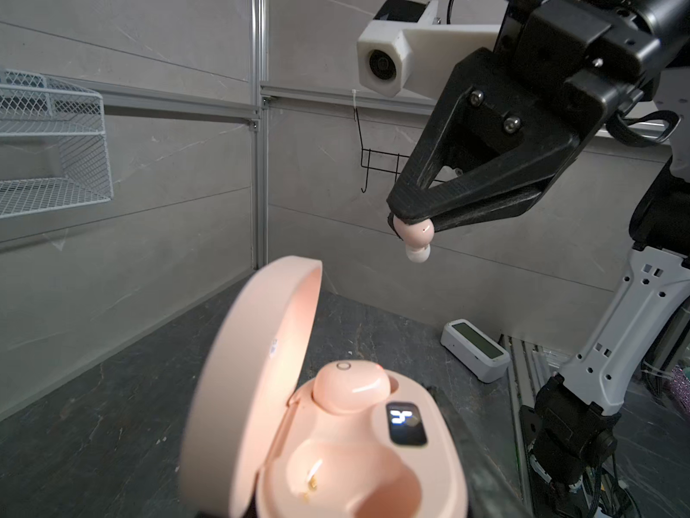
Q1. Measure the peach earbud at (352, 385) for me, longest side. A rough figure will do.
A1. Taking its longest dimension, the peach earbud at (352, 385) measures about 2 centimeters.

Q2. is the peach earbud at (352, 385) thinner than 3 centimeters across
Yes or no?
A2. yes

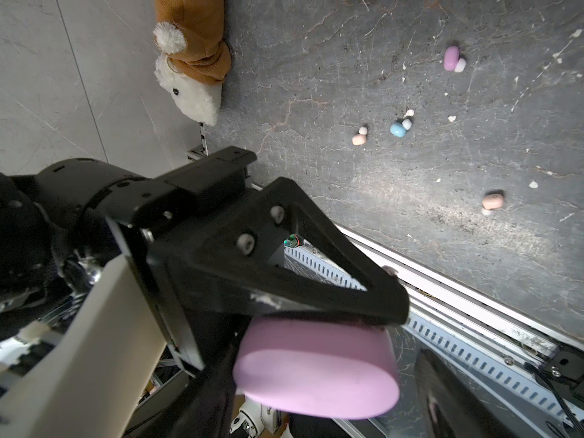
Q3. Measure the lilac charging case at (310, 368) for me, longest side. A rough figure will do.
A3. Taking its longest dimension, the lilac charging case at (310, 368) measures about 5 centimeters.

